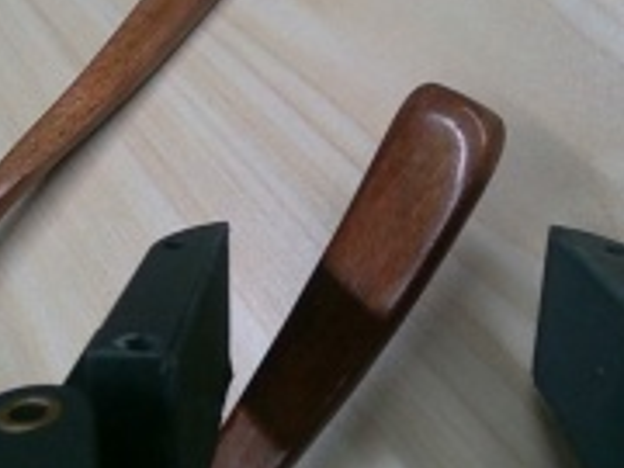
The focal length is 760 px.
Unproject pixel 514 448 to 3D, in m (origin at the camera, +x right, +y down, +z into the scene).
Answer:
(0.030, 0.032, 0.112)

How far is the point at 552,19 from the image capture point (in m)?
0.128

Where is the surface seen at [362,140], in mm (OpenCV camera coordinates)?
(9, -17, 138)

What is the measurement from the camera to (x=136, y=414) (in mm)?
70

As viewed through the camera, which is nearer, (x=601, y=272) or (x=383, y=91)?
(x=601, y=272)

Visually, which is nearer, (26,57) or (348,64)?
(348,64)

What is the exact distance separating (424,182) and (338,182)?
5.4 centimetres

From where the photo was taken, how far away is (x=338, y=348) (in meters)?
0.097

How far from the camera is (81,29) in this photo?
18.2 cm

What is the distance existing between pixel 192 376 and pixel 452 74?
0.080 m

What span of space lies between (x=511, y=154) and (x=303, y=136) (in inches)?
1.58

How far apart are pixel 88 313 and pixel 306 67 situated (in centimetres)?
6.7

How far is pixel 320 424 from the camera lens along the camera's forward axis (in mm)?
101

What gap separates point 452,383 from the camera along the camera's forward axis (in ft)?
0.389

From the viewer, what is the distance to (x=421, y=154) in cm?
8.4

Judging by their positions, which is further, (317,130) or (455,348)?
(317,130)

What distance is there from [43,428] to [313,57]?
0.101 m

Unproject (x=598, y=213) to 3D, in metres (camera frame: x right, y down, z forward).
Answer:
(0.044, -0.003, 0.116)

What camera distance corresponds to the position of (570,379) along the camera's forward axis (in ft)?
0.281

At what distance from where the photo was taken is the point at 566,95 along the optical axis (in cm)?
12.3

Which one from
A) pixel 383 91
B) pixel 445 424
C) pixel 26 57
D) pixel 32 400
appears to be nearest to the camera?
pixel 32 400

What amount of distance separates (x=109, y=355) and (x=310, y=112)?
0.280ft

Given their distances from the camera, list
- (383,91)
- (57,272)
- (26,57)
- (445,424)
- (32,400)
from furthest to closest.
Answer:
(26,57)
(57,272)
(383,91)
(445,424)
(32,400)
